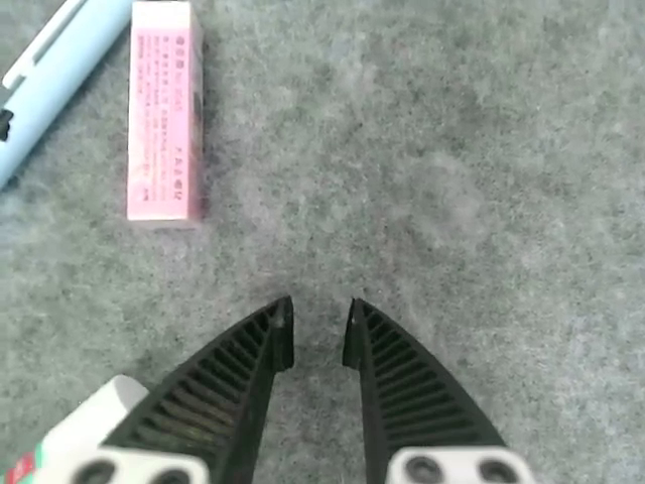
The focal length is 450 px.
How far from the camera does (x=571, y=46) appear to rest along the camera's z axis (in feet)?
0.493

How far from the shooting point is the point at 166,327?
0.130 meters

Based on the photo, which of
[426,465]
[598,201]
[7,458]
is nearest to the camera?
[426,465]

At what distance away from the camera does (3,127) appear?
4.64 inches

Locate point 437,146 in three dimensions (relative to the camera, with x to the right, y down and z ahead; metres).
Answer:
(0.033, -0.030, 0.143)

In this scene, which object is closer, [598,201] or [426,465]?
[426,465]

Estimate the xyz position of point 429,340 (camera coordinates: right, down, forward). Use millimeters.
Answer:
(30, 30, 140)

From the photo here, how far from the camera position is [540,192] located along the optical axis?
14.7 centimetres

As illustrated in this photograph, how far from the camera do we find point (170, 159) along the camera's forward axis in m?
0.119

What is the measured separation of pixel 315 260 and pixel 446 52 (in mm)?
78

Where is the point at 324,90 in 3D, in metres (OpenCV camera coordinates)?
(-0.003, -0.046, 0.139)

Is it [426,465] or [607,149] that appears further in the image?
[607,149]

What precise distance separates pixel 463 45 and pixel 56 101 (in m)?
0.121

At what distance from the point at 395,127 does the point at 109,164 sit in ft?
0.279

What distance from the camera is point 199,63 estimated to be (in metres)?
0.129

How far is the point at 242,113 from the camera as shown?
0.135 metres

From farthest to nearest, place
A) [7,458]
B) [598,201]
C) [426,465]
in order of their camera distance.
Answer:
1. [598,201]
2. [7,458]
3. [426,465]

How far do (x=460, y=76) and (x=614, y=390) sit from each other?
0.370ft

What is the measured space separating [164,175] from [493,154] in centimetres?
9.9

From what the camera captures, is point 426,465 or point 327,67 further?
point 327,67

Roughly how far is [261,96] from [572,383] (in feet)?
0.434

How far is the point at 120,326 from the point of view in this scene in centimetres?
12.8

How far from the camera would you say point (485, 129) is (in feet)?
0.476
